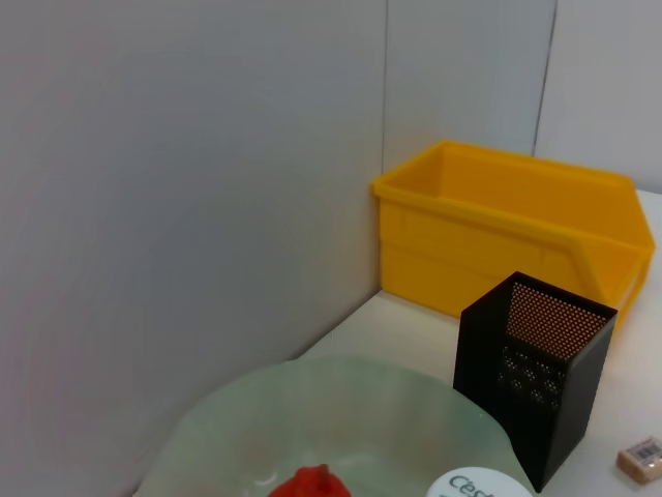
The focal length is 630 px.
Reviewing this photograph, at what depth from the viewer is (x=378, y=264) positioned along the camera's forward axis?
60.9 centimetres

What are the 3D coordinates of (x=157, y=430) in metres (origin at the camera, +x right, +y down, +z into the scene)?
(-0.110, 0.119, 0.421)

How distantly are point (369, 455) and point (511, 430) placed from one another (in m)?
0.096

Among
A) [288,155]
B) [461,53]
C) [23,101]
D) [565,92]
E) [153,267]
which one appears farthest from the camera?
[565,92]

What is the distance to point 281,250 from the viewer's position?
1.569 feet

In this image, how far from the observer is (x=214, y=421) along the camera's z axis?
40.7cm

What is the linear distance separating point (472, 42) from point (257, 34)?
0.324 m

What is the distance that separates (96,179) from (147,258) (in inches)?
2.41

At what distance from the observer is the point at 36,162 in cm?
30.1

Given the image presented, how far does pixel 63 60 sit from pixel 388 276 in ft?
1.235

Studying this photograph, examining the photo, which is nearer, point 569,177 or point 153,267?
point 153,267

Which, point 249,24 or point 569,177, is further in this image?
point 569,177

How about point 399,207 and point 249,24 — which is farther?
point 399,207

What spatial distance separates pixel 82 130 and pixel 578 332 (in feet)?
1.078

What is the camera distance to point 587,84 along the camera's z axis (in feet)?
2.711

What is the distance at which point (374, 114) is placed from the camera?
0.534 metres

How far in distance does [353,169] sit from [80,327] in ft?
0.867

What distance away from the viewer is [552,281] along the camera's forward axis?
0.492m

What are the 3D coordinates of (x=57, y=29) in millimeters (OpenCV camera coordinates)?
(-122, -101, 291)

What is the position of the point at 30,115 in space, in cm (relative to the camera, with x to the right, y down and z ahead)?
(-13.4, -6.2, 29.2)

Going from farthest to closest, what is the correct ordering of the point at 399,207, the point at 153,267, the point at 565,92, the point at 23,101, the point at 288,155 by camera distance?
1. the point at 565,92
2. the point at 399,207
3. the point at 288,155
4. the point at 153,267
5. the point at 23,101

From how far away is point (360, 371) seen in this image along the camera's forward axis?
17.37 inches

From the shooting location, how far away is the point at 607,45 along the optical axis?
794mm
